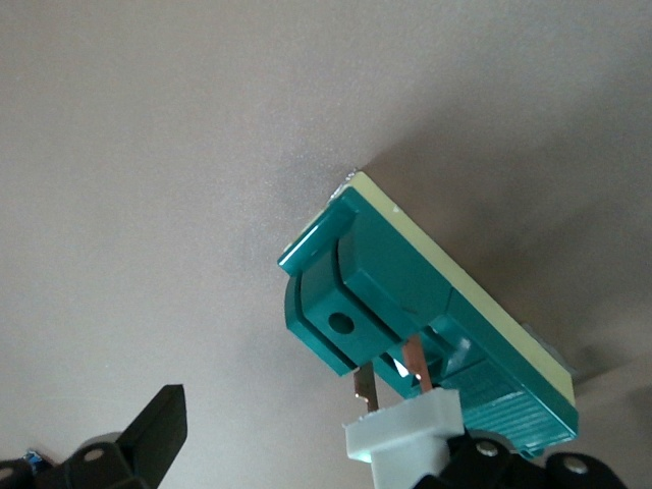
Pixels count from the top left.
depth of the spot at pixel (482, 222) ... 14.4 cm
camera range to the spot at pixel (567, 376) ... 15.4 cm
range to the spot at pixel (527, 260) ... 14.4 cm
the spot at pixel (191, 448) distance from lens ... 30.8 cm
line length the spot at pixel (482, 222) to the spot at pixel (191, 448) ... 28.7 cm
